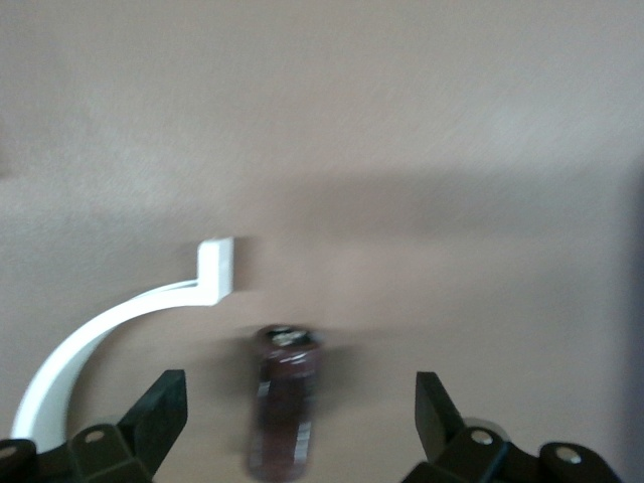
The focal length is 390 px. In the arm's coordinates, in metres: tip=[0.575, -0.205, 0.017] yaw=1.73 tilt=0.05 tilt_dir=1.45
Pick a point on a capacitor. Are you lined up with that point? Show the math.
Capacitor: pixel (286, 404)
Going straight down, the gripper lands at: (300, 393)
Error right in the picture ≈ -0.006 m
Error up in the picture ≈ -0.001 m
Picture right, in the arm's axes = (cos(yaw), sin(yaw)) = (cos(1.73), sin(1.73)) = (-0.159, 0.987)
Picture up, in the arm's axes = (-sin(yaw), cos(yaw)) = (-0.987, -0.159)
Move = error right * picture right + error up * picture up = -0.006 * (-0.159, 0.987) + (-0.001) * (-0.987, -0.159) = (0.002, -0.006) m
Target = tip + move = (0.575, -0.205) + (0.002, -0.006) = (0.577, -0.211) m
Distance to move = sqrt(0.002^2 + (-0.006)^2) = 0.006 m
Lined up (within 0.02 m)? 0.006 < 0.02, so yes
